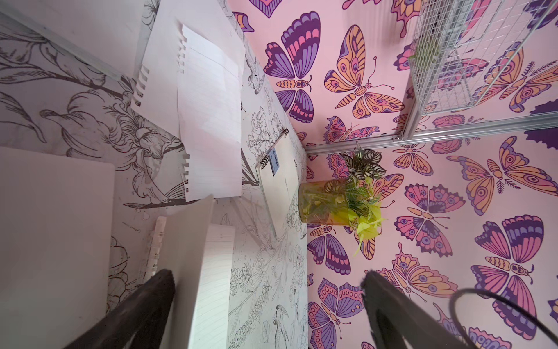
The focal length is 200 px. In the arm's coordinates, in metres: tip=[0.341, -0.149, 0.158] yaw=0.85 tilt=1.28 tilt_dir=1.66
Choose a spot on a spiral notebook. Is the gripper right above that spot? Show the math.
Spiral notebook: at (277, 173)
Where the gripper would land: (98, 265)
Error right in the picture ≈ 0.364 m
Error up in the picture ≈ 0.166 m
Picture right, in the arm's axes = (cos(yaw), sin(yaw)) = (cos(0.85), sin(0.85)) = (0.660, 0.751)
Picture up, in the arm's axes = (-sin(yaw), cos(yaw)) = (-0.751, 0.660)
Move = error right * picture right + error up * picture up = 0.364 * (0.660, 0.751) + 0.166 * (-0.751, 0.660) = (0.116, 0.383) m
Goal = tip + move = (0.341, -0.149) + (0.116, 0.383) = (0.457, 0.234) m
Distance to move = sqrt(0.116^2 + 0.383^2) = 0.400 m
Lined up (within 0.02 m)? 0.400 >= 0.02, so no
